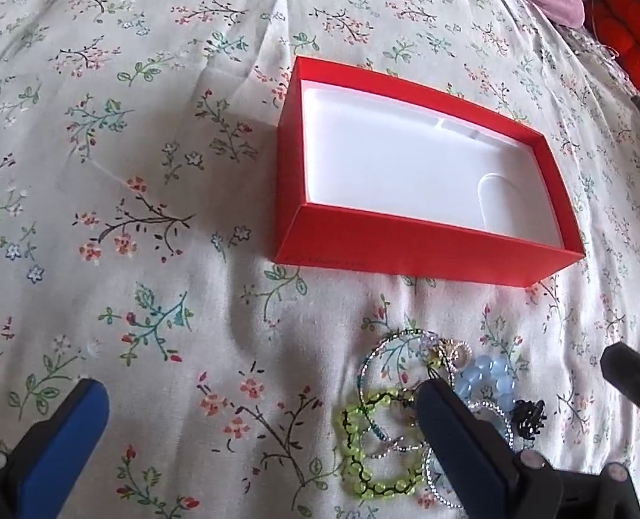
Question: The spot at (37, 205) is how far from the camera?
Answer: 0.148 meters.

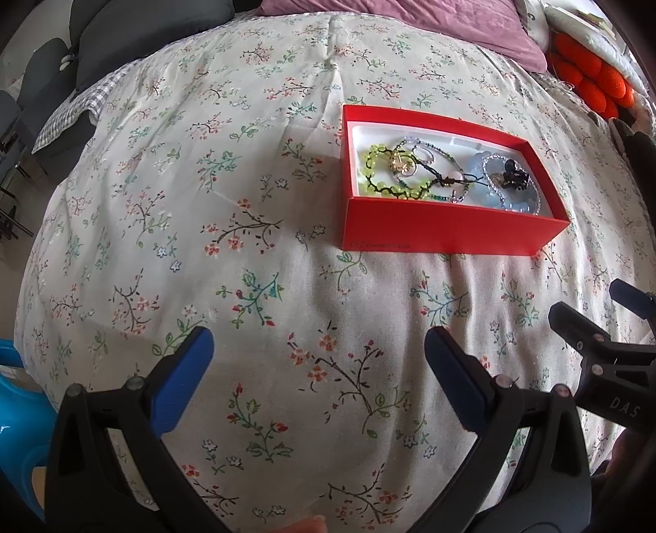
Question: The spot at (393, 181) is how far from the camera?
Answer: 0.153 meters.

